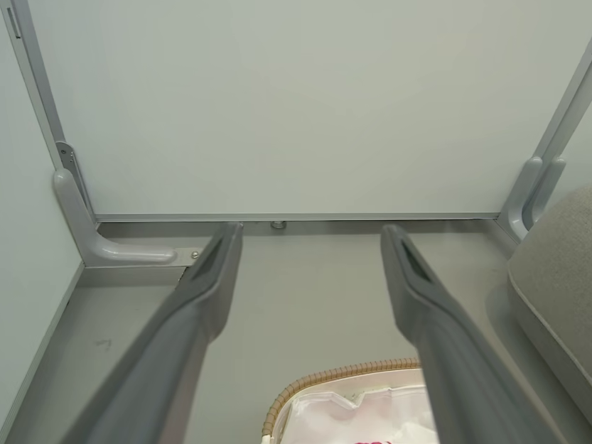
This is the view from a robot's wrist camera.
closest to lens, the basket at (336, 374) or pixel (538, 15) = basket at (336, 374)
